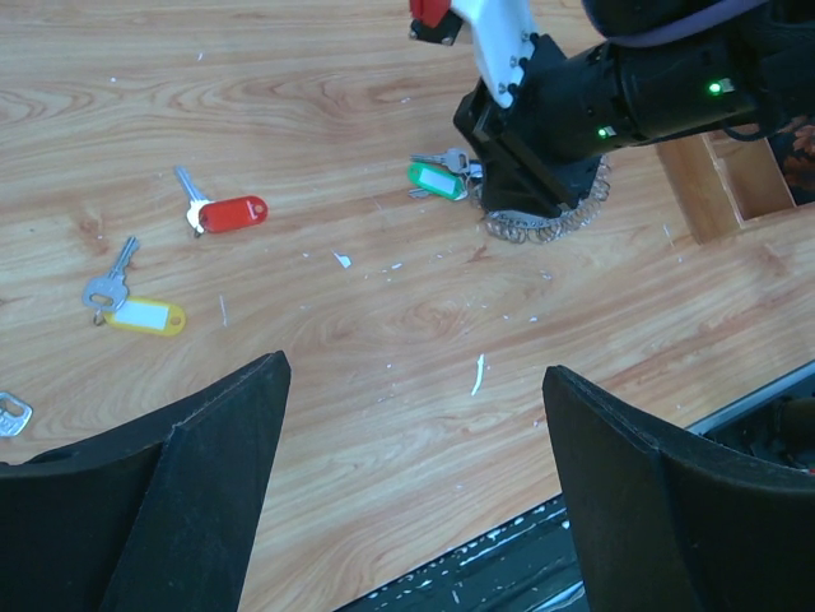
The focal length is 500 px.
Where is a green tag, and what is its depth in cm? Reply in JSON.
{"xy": [442, 184], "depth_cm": 41.8}
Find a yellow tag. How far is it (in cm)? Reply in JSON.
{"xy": [140, 315], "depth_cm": 32.2}
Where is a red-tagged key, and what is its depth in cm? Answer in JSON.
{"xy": [227, 216], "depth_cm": 35.3}
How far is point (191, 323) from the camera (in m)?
0.333
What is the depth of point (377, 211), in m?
0.397
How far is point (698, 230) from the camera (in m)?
0.504
